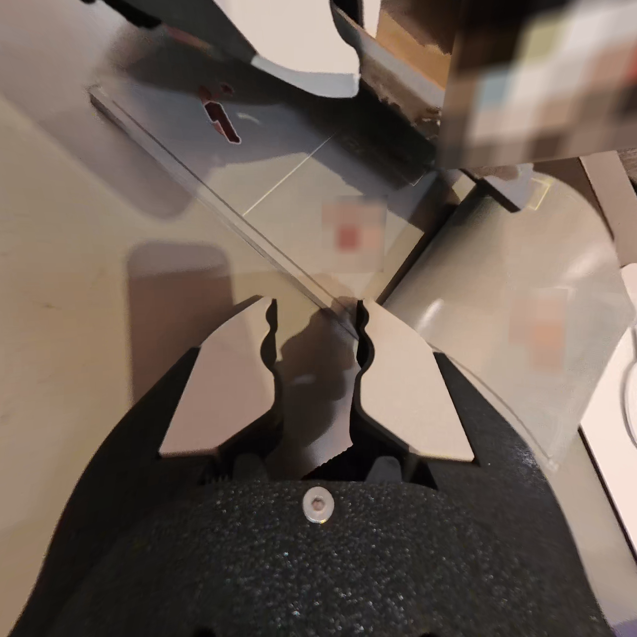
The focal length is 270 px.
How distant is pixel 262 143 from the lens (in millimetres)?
156

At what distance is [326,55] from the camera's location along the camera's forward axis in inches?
3.42

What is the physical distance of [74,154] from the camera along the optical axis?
13.1 centimetres

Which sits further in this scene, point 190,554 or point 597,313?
point 597,313

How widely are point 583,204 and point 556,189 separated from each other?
19mm

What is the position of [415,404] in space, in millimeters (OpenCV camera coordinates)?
(27, 24, 75)

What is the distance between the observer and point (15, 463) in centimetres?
10.8

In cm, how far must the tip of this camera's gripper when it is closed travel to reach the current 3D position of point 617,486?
26.3

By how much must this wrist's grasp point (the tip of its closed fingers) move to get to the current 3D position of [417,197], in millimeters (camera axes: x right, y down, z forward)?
(69, -75, 40)

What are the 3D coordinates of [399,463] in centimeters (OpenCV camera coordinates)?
(2.0, 3.5, 6.5)

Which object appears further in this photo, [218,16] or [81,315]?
[81,315]

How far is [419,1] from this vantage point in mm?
184

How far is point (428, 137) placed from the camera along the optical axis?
0.373 feet

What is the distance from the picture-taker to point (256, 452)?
0.072m

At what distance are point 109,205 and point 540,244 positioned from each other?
8.47 inches

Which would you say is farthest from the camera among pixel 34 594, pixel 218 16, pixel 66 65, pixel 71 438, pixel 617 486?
pixel 617 486

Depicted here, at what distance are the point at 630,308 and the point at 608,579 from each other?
0.190 meters

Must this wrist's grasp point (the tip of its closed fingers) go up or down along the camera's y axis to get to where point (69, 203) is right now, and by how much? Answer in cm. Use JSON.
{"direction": "up", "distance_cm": 4.6}

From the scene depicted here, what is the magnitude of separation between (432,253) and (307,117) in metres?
0.115

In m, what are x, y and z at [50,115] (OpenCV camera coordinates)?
(-0.130, -0.099, 0.130)

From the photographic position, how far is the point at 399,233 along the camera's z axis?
0.176 m

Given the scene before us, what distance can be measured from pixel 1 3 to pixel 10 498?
0.229m

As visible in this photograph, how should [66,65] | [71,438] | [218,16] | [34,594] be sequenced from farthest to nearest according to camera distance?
[66,65], [71,438], [218,16], [34,594]

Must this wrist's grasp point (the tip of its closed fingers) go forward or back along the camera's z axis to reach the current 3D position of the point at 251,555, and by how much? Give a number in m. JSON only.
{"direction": "back", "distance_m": 0.101}

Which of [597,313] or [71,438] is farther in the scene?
[597,313]

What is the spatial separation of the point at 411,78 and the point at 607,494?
30.0 cm

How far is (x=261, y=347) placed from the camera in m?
0.094
